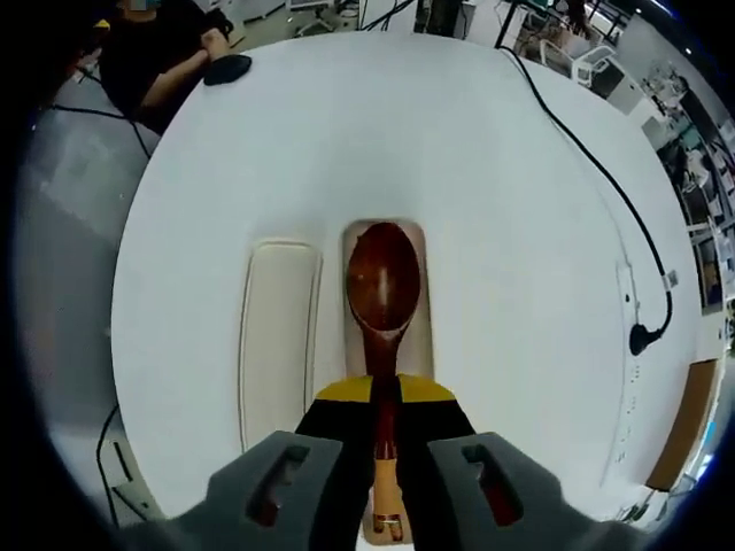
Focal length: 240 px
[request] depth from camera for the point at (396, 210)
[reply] Roughly 17.3 centimeters.
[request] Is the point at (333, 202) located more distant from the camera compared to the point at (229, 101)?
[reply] No.
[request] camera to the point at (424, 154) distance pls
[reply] Roughly 18.9 centimeters.
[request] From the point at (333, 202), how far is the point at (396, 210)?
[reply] Roughly 4.7 centimeters.
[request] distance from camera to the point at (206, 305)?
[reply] Roughly 14.8 centimeters.
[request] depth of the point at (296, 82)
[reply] Roughly 22.0 centimeters.
